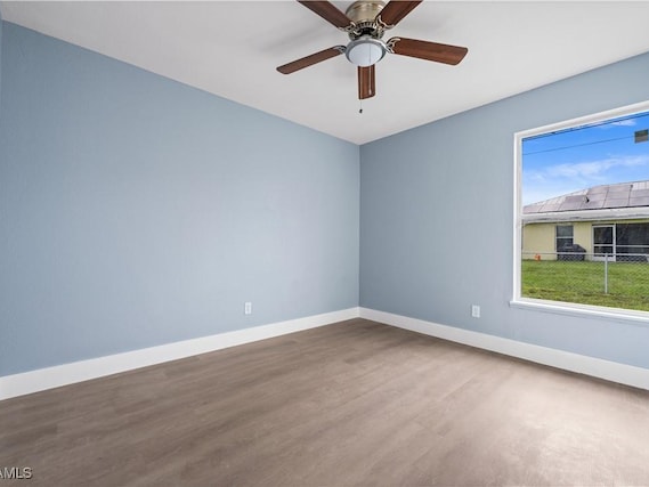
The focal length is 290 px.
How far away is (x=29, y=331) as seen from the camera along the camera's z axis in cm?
206

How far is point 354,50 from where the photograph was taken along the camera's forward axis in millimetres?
1982

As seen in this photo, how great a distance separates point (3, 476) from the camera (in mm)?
1326

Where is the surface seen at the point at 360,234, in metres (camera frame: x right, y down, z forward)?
(0.56, -0.14, 4.54)

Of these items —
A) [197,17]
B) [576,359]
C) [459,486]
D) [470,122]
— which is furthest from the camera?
[470,122]

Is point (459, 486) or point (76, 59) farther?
point (76, 59)

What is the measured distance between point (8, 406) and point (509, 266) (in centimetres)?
425

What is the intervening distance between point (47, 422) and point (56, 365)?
56 centimetres

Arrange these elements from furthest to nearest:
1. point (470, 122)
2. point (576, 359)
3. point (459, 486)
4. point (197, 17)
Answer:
1. point (470, 122)
2. point (576, 359)
3. point (197, 17)
4. point (459, 486)

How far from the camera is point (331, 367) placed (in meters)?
2.65

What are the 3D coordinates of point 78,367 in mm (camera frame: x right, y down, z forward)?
(-1933, 973, 2238)

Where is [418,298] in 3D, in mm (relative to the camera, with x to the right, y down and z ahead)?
(1198, 703, 3777)

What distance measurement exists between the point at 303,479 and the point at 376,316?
301 cm

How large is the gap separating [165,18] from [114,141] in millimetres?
1065

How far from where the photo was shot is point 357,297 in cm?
452

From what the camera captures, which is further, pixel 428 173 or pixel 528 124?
pixel 428 173

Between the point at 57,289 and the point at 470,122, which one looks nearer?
the point at 57,289

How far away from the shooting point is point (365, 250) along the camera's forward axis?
4465 millimetres

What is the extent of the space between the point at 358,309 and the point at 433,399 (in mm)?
2404

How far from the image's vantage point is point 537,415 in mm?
1944

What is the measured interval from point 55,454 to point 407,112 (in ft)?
13.2

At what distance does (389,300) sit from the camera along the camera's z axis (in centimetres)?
410

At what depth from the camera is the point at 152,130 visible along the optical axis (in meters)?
2.62
